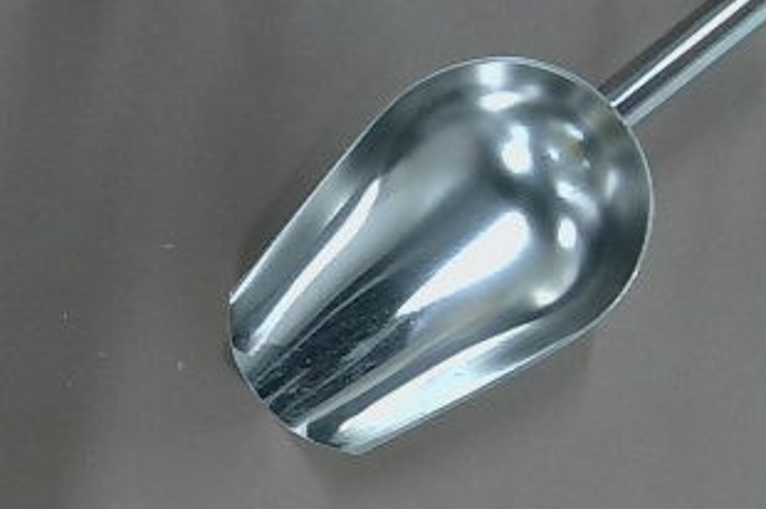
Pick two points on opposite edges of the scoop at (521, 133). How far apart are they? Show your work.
Real size ≈ 8.5 cm
Edge pixels: (448, 67), (646, 246)
Size in the image = √((646 - 448)² + (246 - 67)²) = 267 px
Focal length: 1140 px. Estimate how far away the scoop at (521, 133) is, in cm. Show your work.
Depth = focal length × real size / size in the image = 1140 × 8.5 / 267 = 36.3 cm
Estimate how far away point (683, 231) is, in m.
0.407
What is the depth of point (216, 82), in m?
0.407
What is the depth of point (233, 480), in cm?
39.7
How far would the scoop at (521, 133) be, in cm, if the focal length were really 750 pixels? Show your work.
Depth = focal length × real size / size in the image = 750 × 8.5 / 267 = 23.9 cm
